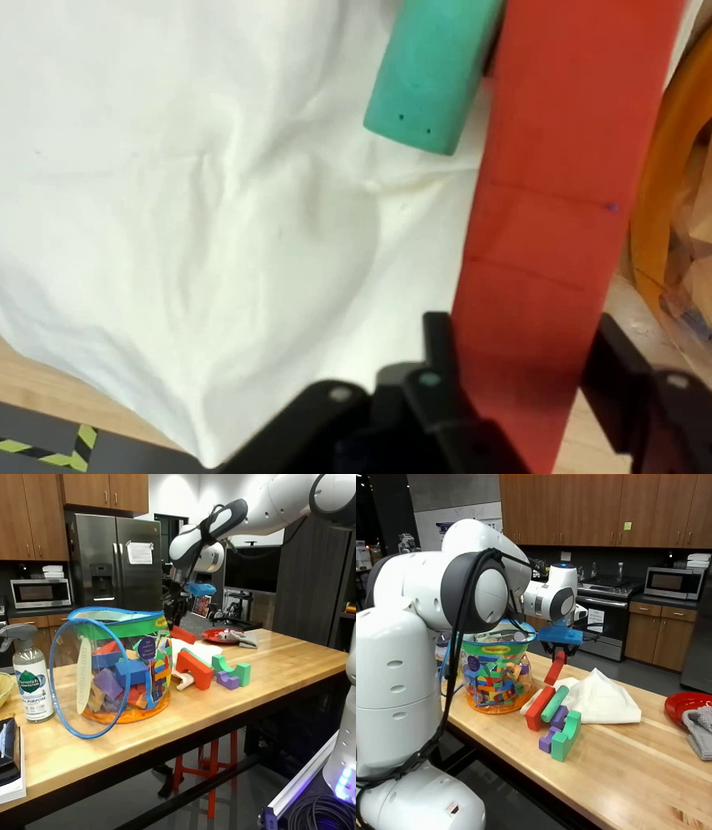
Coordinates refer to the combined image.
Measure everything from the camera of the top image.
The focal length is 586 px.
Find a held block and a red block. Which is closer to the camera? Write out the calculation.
Held block: pixel (530, 327), depth ≈ 15.2 cm
Red block: pixel (583, 88), depth ≈ 13.2 cm
Depths: 13.2 < 15.2
Answer: red block
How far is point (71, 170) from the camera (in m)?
0.28
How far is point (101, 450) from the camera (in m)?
1.81
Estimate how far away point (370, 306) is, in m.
0.34
